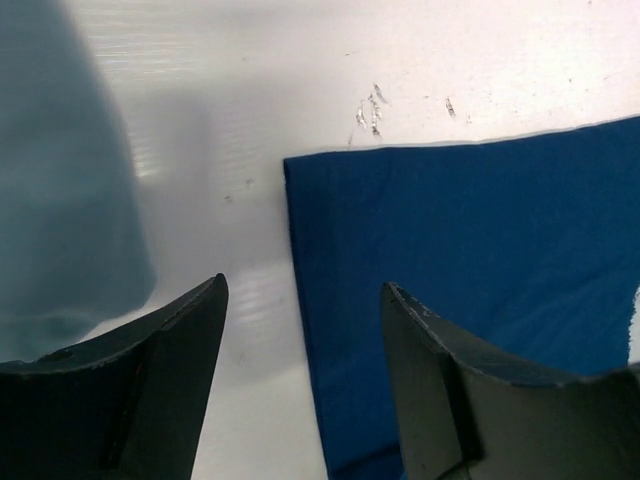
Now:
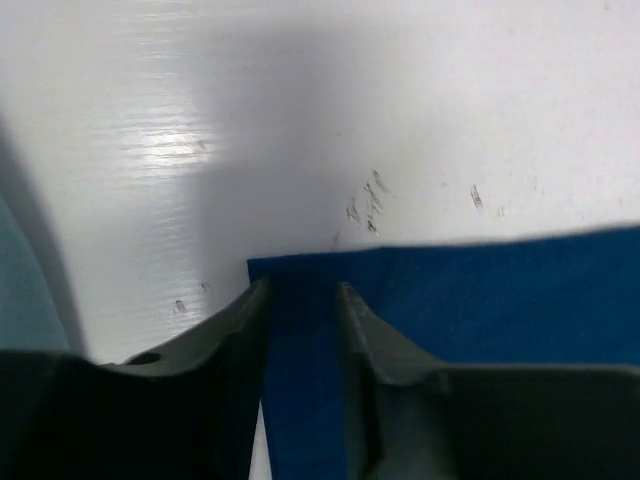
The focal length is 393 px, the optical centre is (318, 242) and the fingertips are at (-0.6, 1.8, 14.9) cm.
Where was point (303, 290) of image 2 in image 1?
[328, 184]
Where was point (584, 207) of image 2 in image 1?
[526, 116]
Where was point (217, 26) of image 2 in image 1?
out of view
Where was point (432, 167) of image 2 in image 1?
[416, 83]
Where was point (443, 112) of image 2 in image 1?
[421, 39]
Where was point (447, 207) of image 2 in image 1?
[429, 115]
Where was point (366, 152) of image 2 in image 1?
[368, 69]
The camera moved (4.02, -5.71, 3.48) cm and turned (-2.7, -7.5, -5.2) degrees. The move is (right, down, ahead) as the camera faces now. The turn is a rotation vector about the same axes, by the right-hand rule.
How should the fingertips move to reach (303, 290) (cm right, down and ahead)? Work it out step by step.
In image 1: (328, 184)
Lens distortion: small
Without the rotation = (328, 184) rotated by (2.7, 7.5, 5.2) degrees = (386, 168)
Shift in y = 168 - 290 = -122 px
Pixels from centre = 168 - 242 = -74 px
Depth = (focal length * move down - pixels from centre * move ahead) / shift = (393 * (-5.71) - (-74) * 3.48) / (-122) = (-2244.03 - (-257.52)) / (-122) = -1986.51 / (-122) = 16.3 cm
Right of the camera = (x - centre x) * depth / focal length = (303 - 318) * 16.3 / 393 = -0.6 cm
Down from the camera = (y - centre y) * depth / focal length = (290 - 242) * 16.3 / 393 = 2.0 cm
Offset = (right, down, depth) - fingertips = (-0.6, 2.0, 16.3) - (-0.6, 1.8, 14.9) = (0.0, 0.2, 1.4) cm
Between the fingers? maybe
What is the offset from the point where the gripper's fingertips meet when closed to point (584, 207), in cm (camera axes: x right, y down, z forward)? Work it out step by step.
In image 1: (526, 116)
Lens distortion: small
Without the rotation = (526, 116) rotated by (2.7, 7.5, 5.2) degrees = (614, 107)
Shift in y = 107 - 207 = -100 px
Pixels from centre = 107 - 242 = -135 px
Depth = (focal length * move down - pixels from centre * move ahead) / shift = (393 * (-5.71) - (-135) * 3.48) / (-100) = (-2244.03 - (-469.8)) / (-100) = -1774.23 / (-100) = 17.7 cm
Right of the camera ≈ 12.2 cm
Down from the camera ≈ -1.6 cm
Offset = (right, down, depth) - fingertips = (12.2, -1.6, 17.7) - (-0.6, 1.8, 14.9) = (12.8, -3.4, 2.8) cm
Between the fingers? no
